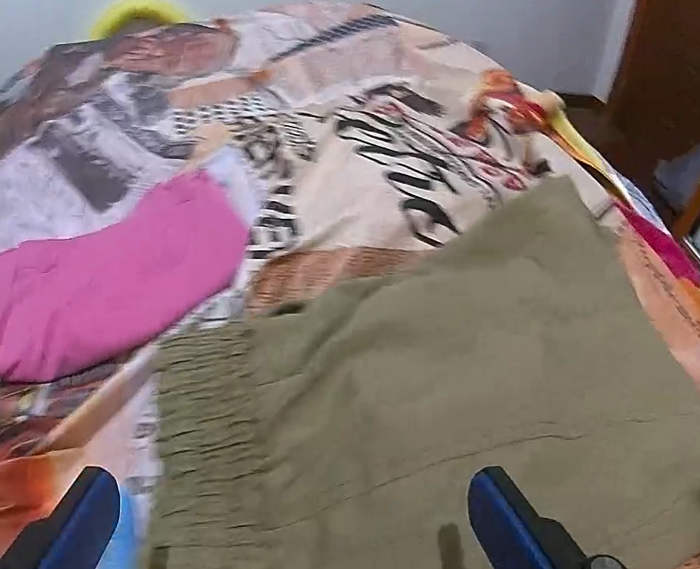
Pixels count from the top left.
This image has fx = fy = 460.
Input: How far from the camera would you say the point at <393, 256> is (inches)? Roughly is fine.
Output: The z-distance from the camera to the point at <393, 256> is 14 inches.
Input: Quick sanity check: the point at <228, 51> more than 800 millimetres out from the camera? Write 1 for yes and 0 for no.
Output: 0
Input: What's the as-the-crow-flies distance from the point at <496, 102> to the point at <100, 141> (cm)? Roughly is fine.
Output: distance from the point at <496, 102> to the point at <100, 141> is roughly 49 centimetres
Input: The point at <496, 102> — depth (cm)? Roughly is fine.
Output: Seen from the camera, the point at <496, 102> lies at a depth of 49 centimetres.
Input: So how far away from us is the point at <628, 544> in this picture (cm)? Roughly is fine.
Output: Measured from the camera, the point at <628, 544> is 15 centimetres away.
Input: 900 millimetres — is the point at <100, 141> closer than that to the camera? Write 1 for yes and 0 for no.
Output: 1
